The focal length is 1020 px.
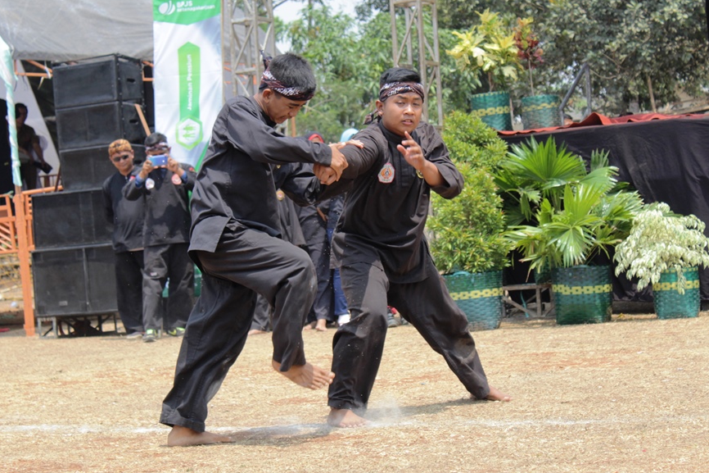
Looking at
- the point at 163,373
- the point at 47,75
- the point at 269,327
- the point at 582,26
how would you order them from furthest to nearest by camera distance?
1. the point at 582,26
2. the point at 47,75
3. the point at 269,327
4. the point at 163,373

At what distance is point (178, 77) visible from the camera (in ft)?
45.2

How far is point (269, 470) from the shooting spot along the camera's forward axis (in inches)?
170

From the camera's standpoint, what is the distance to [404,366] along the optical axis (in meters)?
7.97

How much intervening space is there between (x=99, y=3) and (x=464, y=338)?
13067mm

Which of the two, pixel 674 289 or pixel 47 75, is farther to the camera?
pixel 47 75

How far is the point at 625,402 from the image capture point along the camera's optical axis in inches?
211

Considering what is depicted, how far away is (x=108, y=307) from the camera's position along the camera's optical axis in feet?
40.7

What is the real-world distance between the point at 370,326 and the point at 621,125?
5.93 m

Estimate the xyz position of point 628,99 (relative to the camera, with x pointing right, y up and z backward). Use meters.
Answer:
(5.94, 2.97, -22.30)

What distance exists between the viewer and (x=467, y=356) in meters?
5.75

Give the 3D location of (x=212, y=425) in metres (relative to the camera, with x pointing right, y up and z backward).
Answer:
(-0.80, -1.07, -5.79)

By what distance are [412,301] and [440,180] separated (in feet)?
2.42

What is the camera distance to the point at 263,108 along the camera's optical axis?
16.9ft

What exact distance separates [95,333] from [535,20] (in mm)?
13676

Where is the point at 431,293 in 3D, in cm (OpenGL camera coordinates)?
(43, -32, -568)

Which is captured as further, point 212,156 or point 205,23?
point 205,23

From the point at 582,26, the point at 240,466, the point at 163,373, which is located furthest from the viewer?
the point at 582,26

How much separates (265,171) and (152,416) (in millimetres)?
2044

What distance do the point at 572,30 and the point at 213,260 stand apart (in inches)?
703

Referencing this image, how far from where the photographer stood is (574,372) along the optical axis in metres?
6.72

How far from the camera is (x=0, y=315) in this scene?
1738cm

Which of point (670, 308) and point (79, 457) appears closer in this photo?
point (79, 457)
